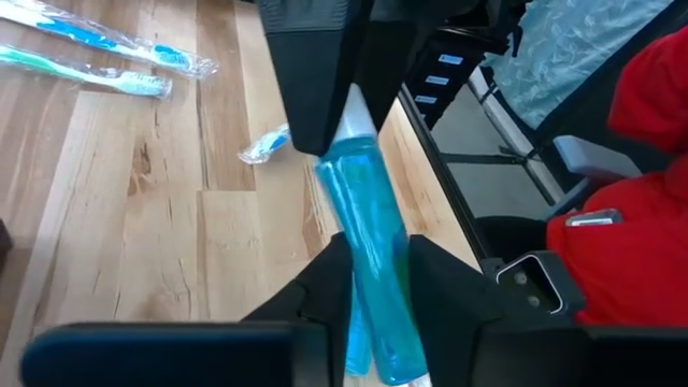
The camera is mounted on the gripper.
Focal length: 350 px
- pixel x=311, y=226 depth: 27cm
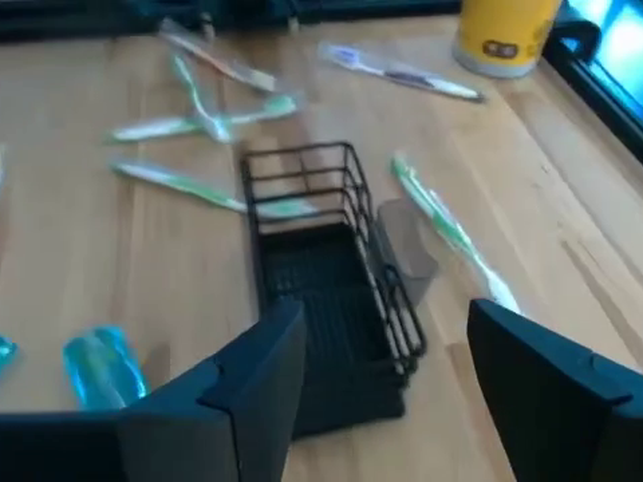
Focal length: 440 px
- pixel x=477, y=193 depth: 39cm
